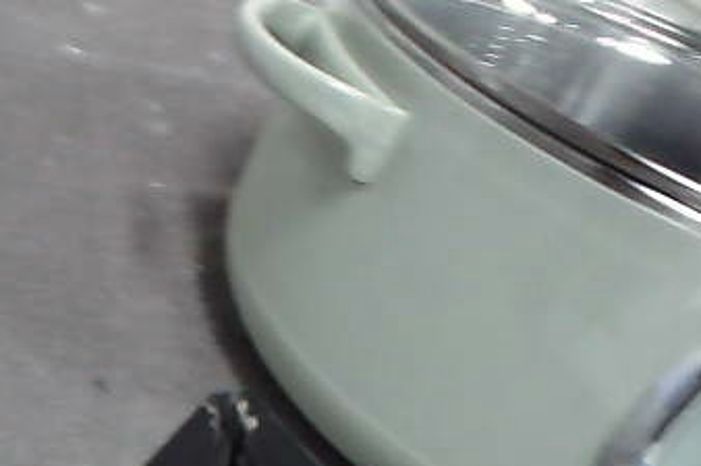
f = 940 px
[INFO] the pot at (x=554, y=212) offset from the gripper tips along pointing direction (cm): 10.9
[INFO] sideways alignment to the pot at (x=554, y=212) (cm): right 8.1
